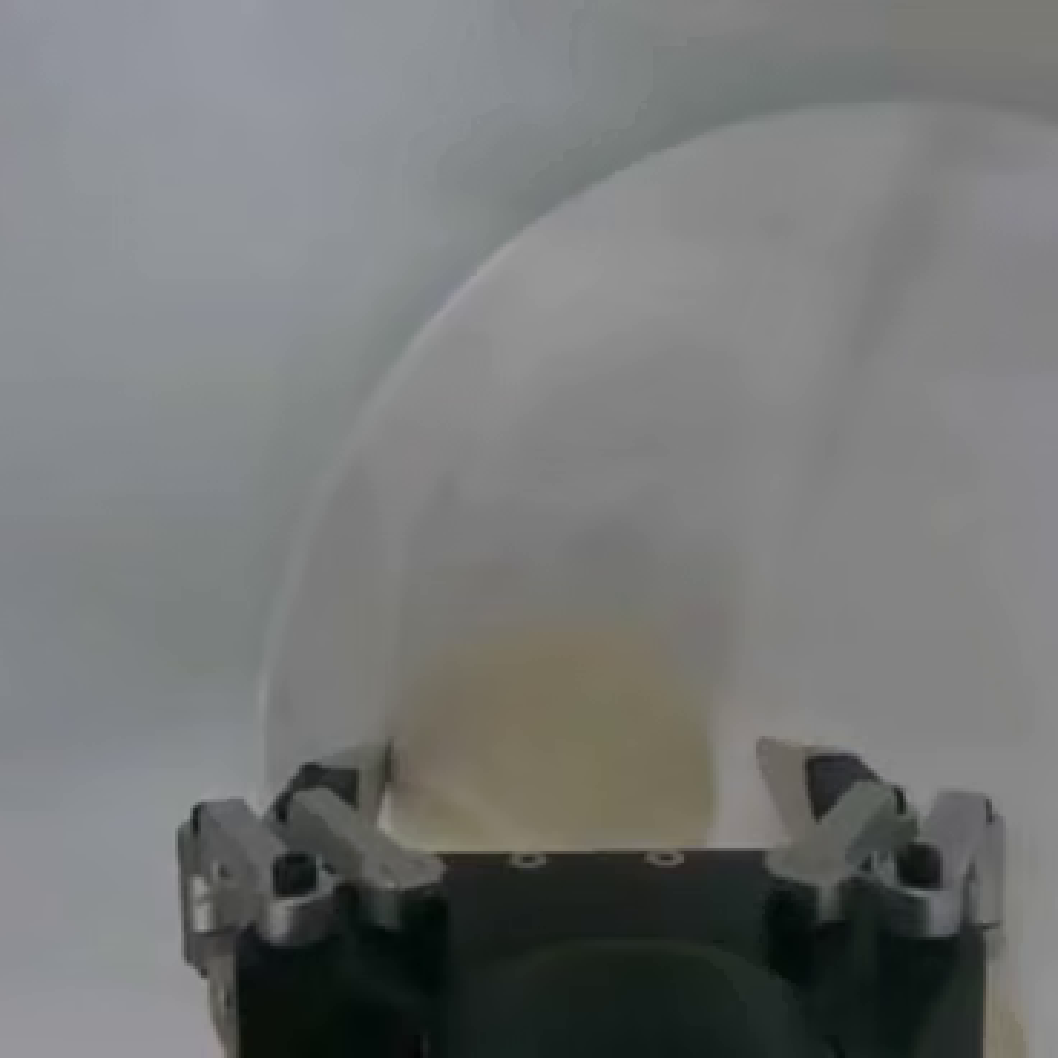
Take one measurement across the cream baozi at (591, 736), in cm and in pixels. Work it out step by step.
Physical size ≈ 8.1 cm
Opposite edges: (395, 736), (708, 736)
Size in the image = 708 - 395 = 313 px
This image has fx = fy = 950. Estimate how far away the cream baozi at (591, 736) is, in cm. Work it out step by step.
Distance = focal length × physical size / size in the image = 950 × 8.1 / 313 = 24.6 cm
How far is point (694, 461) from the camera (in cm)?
23.2
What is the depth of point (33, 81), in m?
0.216
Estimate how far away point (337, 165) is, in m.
0.224
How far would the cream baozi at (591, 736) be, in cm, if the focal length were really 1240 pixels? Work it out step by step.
Distance = focal length × physical size / size in the image = 1240 × 8.1 / 313 = 32.1 cm
